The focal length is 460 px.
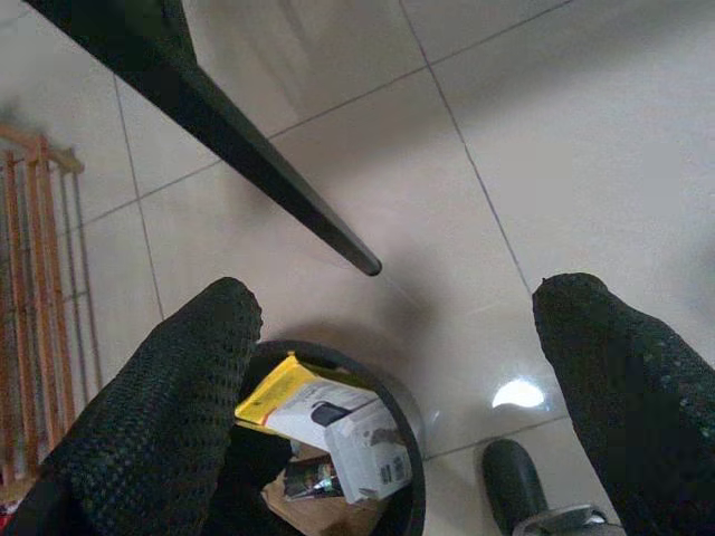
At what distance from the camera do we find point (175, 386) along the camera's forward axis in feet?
0.209

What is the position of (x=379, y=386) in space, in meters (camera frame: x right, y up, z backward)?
(0.015, -0.095, -0.369)

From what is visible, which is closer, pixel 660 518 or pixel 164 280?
pixel 660 518

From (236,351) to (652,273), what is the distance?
0.587 metres

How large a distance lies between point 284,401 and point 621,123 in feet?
1.757

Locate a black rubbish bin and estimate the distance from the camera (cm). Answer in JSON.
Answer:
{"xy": [411, 443], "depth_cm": 36.7}

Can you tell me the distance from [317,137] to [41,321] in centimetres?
47.3

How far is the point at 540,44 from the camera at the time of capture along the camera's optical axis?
611 millimetres

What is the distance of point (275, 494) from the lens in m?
0.492

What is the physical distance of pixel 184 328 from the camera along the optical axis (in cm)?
7.5

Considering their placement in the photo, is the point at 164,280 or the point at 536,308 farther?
the point at 164,280

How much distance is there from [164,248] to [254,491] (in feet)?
1.302

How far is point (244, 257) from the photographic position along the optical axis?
662 millimetres

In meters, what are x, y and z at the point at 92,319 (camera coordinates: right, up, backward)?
(-0.409, -0.076, -0.684)

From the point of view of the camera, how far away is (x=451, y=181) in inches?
24.21

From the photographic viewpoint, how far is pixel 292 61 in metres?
0.683

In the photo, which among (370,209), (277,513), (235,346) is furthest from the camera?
(370,209)

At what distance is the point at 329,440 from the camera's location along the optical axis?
0.457 m
